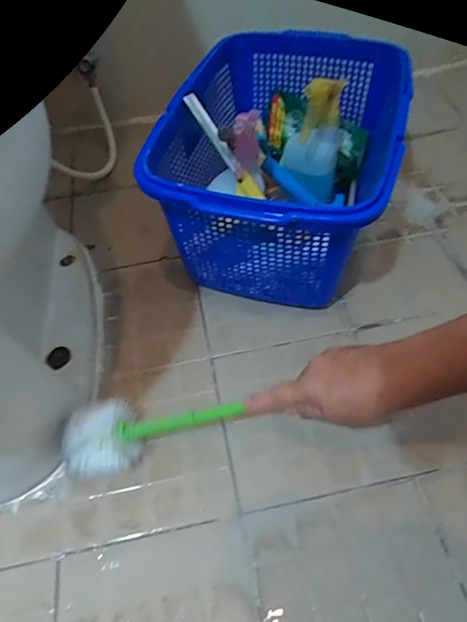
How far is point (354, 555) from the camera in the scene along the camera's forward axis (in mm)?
440

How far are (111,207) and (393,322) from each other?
1.734 ft

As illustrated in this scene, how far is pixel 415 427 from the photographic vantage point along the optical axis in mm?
500

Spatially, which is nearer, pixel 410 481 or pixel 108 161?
pixel 410 481

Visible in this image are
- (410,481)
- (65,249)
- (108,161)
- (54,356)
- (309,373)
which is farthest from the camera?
(108,161)

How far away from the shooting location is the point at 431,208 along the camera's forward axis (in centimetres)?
75.8

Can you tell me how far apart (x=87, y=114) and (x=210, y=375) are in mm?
629

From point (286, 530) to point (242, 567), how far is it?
0.195ft

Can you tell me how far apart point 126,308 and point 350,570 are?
443 millimetres

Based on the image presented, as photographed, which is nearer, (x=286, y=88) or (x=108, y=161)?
(x=286, y=88)

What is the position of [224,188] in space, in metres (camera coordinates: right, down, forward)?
(-0.014, -0.177, 0.610)

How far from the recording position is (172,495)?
0.482 m

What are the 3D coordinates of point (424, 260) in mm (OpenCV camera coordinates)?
(296, -79, 656)

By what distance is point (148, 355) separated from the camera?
1.943 ft

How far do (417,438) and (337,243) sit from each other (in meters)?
0.248

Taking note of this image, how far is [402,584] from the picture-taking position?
0.423m

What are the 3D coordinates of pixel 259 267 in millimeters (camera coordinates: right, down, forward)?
(34, -57, 548)

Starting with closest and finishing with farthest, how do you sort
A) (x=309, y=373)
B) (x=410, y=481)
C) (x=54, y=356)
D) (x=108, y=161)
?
1. (x=309, y=373)
2. (x=410, y=481)
3. (x=54, y=356)
4. (x=108, y=161)

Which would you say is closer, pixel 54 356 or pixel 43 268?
pixel 54 356

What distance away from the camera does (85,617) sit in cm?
42.3

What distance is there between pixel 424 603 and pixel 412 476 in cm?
12.1

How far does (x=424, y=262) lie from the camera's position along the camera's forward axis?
0.656m

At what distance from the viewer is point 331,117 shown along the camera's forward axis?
61.6 centimetres
